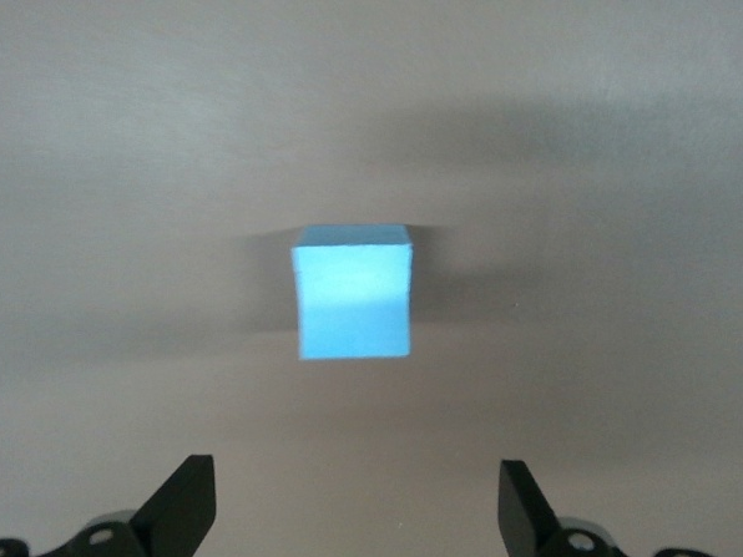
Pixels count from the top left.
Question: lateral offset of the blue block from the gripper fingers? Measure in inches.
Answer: Left 0.3 in.

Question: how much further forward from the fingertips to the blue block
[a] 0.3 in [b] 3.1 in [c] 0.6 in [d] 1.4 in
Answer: b

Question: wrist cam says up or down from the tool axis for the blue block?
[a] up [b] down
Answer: a

